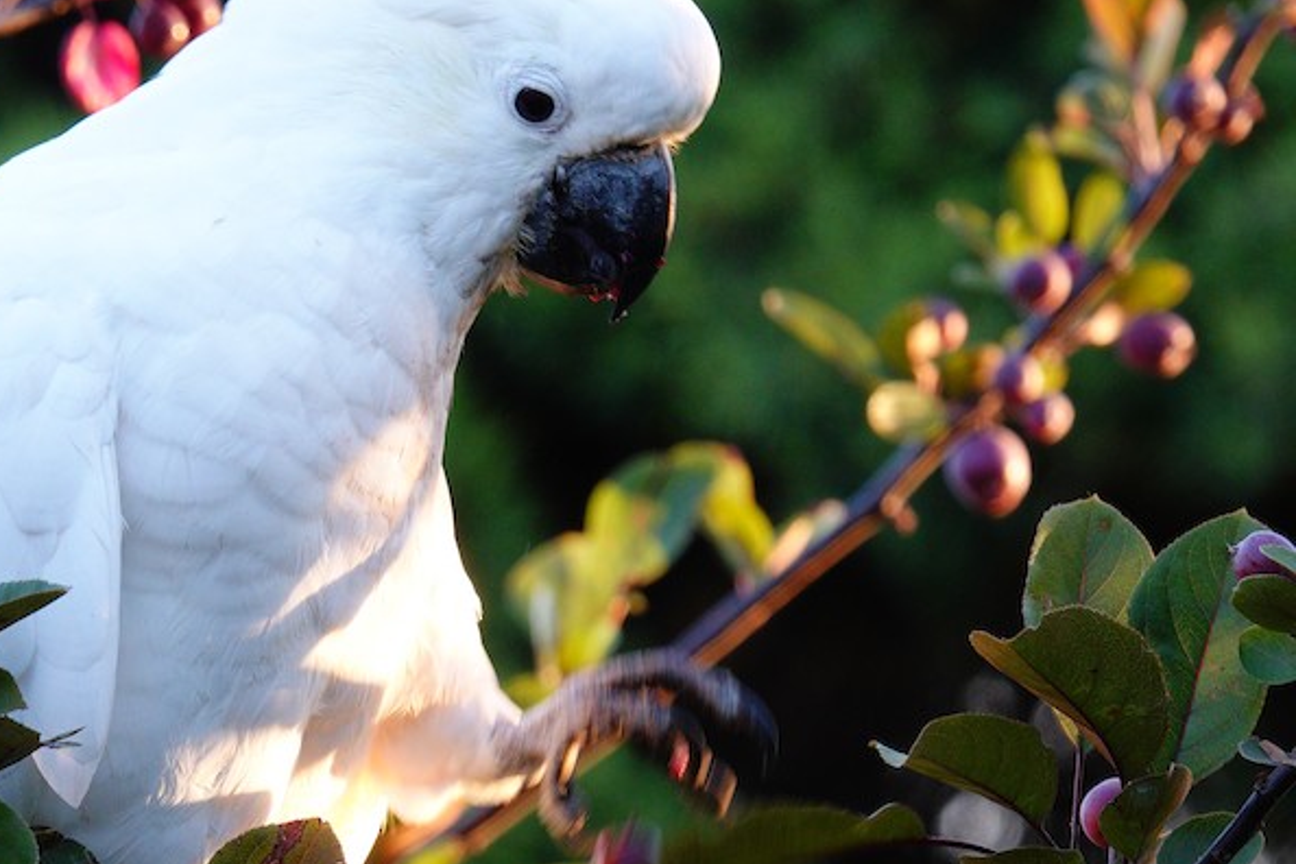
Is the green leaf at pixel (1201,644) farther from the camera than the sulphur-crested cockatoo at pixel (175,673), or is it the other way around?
The sulphur-crested cockatoo
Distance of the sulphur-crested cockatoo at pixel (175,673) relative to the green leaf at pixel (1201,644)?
Roughly 304 mm
